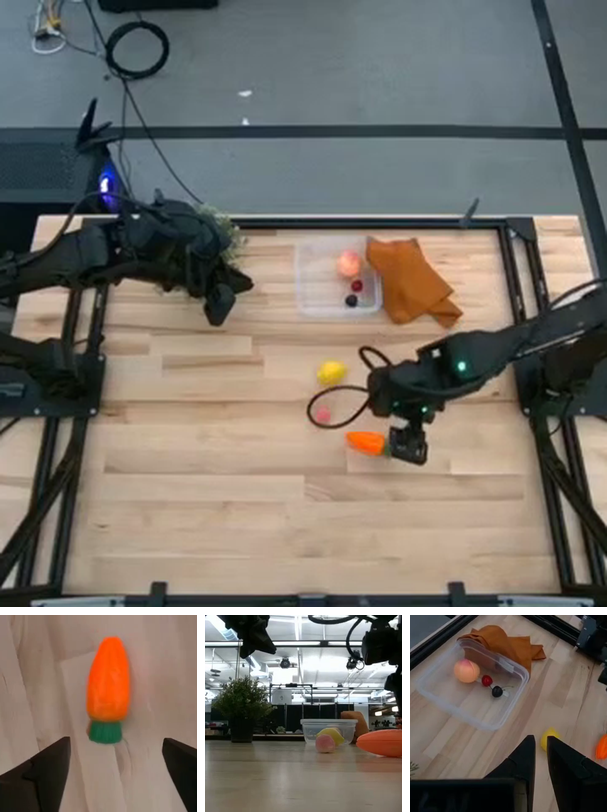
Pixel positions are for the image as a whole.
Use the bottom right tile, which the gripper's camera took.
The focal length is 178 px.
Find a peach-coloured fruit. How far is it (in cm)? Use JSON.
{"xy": [467, 671], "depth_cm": 36.6}
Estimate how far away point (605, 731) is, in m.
0.47
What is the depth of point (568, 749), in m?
0.08
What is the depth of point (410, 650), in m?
0.38
